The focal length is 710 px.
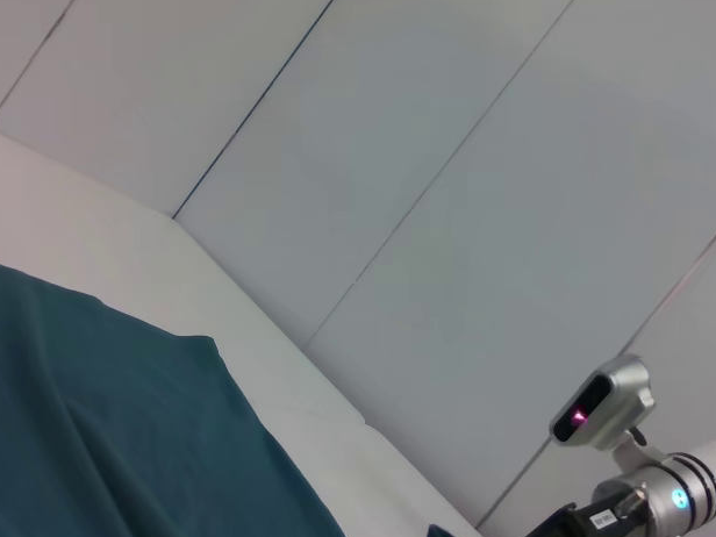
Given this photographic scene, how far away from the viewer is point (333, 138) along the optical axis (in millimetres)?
1191

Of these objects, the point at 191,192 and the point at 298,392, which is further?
the point at 191,192

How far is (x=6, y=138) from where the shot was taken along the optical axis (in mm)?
1010

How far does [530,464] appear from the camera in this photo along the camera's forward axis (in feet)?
3.100

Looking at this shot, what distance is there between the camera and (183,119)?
119.2 cm

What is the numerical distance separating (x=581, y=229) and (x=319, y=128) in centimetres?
47.4

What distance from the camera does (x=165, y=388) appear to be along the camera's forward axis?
64.3cm

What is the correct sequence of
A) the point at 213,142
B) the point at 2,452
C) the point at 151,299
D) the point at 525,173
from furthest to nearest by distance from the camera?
the point at 213,142, the point at 525,173, the point at 151,299, the point at 2,452

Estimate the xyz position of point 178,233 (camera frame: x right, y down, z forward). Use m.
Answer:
(-0.313, -0.062, 1.233)

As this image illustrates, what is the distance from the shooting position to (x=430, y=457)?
100.7 centimetres

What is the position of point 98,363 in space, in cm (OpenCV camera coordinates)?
(-21.8, 8.0, 59.6)

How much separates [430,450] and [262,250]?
443mm

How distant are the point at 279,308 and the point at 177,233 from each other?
0.754 feet

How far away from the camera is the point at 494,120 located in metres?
1.071

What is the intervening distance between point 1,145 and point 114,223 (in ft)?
0.584

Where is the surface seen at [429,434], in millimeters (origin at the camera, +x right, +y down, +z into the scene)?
(102, 237, 1016)

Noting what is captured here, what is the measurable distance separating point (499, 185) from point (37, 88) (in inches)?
26.79

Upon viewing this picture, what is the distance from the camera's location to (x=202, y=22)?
1.117 metres

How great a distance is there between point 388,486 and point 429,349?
25.5cm

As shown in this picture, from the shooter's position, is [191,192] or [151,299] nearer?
[151,299]

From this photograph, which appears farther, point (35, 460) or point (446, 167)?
point (446, 167)

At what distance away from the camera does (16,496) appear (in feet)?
1.278

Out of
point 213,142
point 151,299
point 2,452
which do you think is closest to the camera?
point 2,452
